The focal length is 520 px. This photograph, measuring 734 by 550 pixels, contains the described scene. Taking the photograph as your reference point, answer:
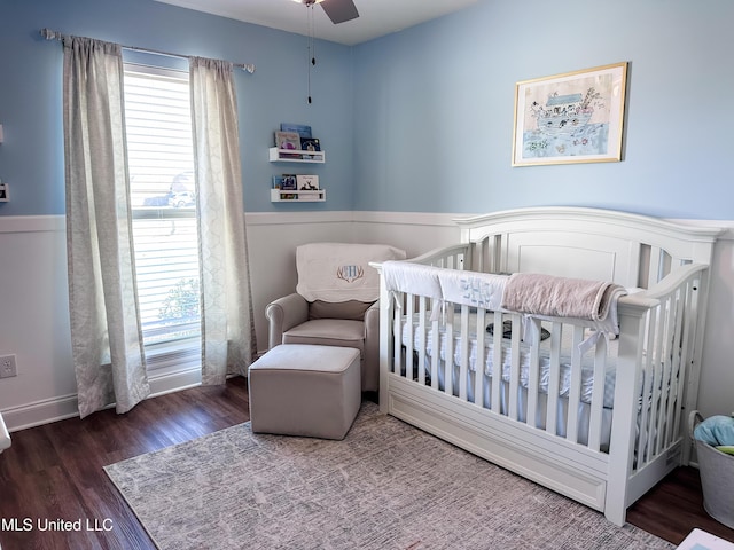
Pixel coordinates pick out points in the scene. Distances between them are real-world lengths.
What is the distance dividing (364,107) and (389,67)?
38cm

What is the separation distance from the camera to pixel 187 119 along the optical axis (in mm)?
3336

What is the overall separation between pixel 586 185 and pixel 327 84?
7.19 feet

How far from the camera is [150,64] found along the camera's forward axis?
10.3ft

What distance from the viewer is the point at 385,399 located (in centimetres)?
302

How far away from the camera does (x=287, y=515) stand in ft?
6.89

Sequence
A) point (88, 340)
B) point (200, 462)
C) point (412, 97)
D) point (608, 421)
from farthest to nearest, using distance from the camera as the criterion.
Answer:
point (412, 97) > point (88, 340) > point (200, 462) > point (608, 421)

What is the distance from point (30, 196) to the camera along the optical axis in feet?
9.24

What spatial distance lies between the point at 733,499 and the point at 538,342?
2.99ft

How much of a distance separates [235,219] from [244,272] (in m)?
0.37

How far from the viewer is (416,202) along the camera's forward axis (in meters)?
3.77

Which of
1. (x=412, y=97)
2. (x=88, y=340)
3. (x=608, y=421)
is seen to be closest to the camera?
(x=608, y=421)

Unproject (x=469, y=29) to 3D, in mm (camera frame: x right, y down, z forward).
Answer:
(647, -1550, 3264)

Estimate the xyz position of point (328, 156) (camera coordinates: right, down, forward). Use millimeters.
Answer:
(-305, -944, 4117)

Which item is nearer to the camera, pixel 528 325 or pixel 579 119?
pixel 528 325

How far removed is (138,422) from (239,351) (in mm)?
839

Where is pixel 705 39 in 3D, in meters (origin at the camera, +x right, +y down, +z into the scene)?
(1.50, -1.04, 2.29)

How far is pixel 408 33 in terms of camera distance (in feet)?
12.0

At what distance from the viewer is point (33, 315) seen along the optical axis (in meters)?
2.91

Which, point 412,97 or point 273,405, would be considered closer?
point 273,405

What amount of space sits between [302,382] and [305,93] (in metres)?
2.29

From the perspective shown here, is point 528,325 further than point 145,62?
No

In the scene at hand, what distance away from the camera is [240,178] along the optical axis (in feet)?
11.5
